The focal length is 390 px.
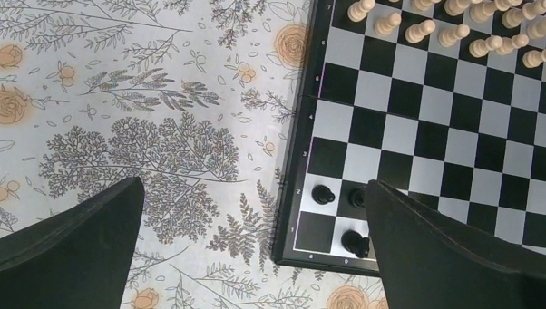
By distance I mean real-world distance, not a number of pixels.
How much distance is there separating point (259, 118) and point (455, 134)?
180 mm

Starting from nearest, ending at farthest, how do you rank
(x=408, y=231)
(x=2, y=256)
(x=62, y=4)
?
(x=2, y=256)
(x=408, y=231)
(x=62, y=4)

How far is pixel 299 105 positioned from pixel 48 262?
266mm

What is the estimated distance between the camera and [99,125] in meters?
0.305

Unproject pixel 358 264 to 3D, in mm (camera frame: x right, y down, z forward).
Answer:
(72, 93, 337)

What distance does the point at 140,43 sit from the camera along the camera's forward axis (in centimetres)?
31.2

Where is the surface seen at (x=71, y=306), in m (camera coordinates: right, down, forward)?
(-0.048, 0.036, 0.092)

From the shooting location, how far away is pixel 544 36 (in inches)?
15.00

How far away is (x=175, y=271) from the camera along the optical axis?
0.319m

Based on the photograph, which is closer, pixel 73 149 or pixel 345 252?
pixel 73 149

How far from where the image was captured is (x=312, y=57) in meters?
0.330

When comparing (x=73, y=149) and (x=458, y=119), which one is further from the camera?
(x=458, y=119)

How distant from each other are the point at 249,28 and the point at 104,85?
0.425 feet

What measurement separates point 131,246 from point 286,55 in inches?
9.63

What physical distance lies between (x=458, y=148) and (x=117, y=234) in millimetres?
324

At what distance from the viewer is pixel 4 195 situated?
29.0 centimetres

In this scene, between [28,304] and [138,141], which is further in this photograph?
[138,141]

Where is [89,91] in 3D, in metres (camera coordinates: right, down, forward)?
(-0.146, -0.050, 0.303)

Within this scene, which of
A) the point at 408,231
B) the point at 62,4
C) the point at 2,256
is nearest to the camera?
the point at 2,256

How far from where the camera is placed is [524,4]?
0.349 m

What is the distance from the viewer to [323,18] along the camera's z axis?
331 millimetres

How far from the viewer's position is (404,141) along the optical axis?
0.347 m

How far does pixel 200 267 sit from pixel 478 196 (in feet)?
0.844
